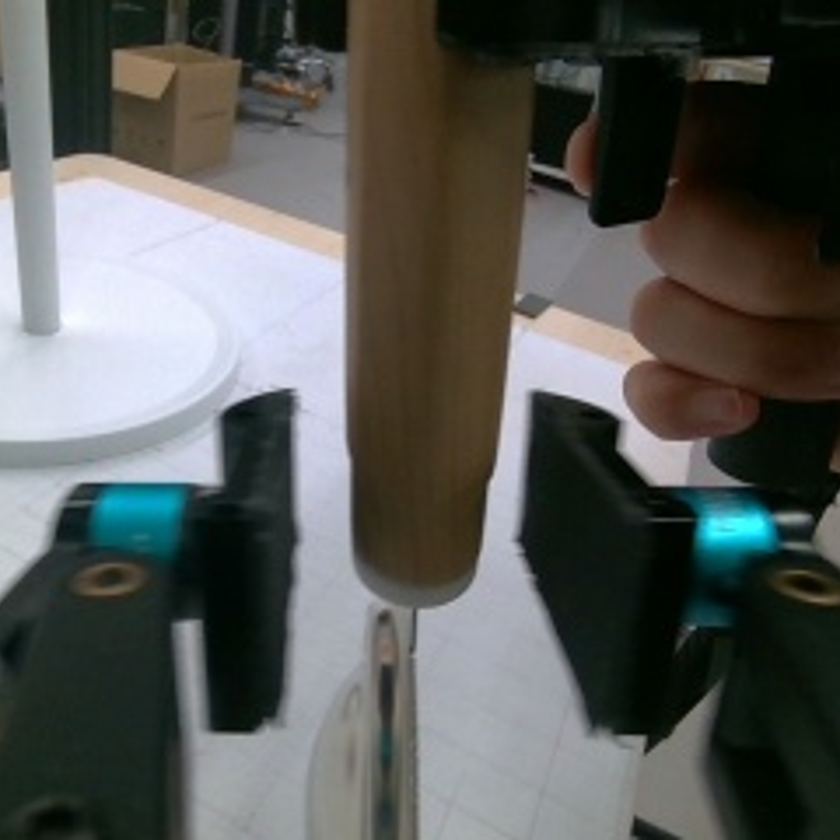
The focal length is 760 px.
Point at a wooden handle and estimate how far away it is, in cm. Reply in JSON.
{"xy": [439, 106], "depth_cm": 7.4}
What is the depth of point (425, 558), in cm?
9.1
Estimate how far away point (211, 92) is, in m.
2.717
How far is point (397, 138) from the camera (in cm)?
7.6
